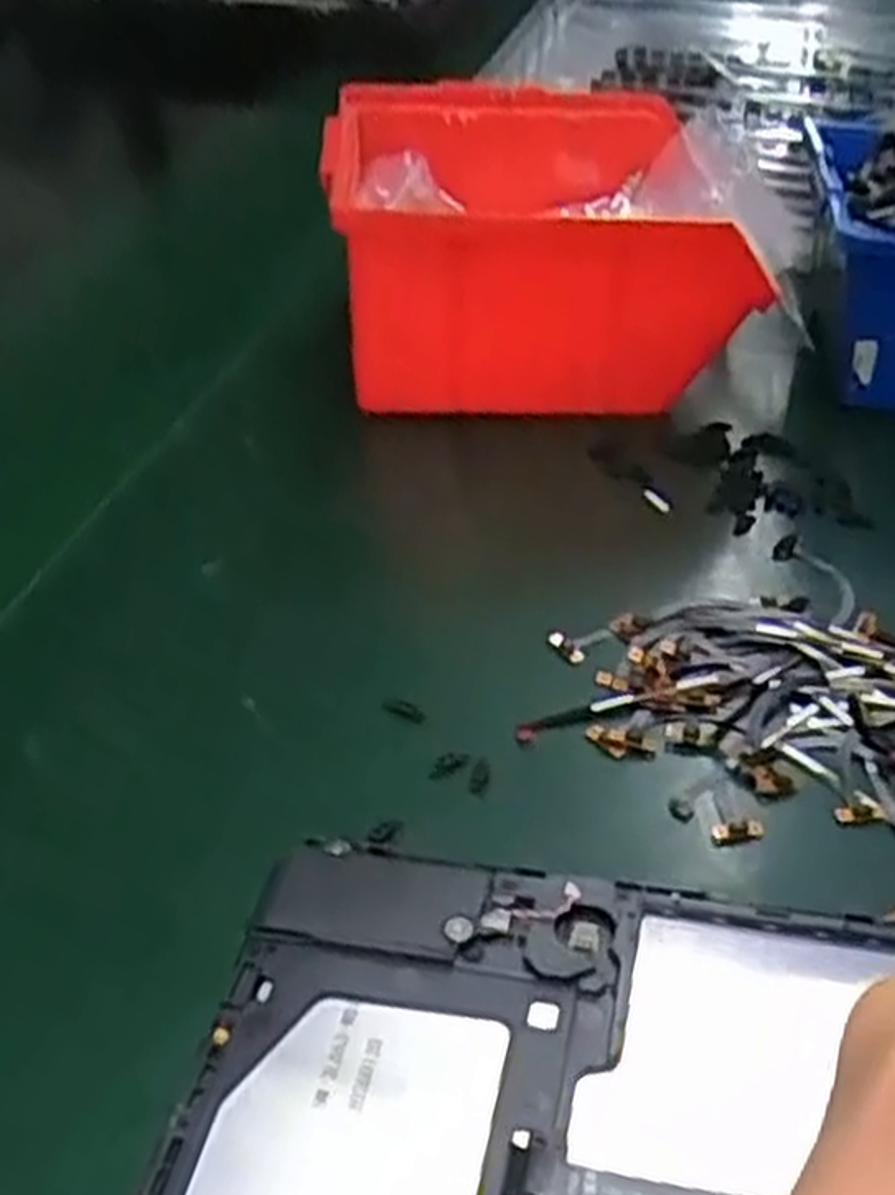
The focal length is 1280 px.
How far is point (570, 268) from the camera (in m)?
0.401
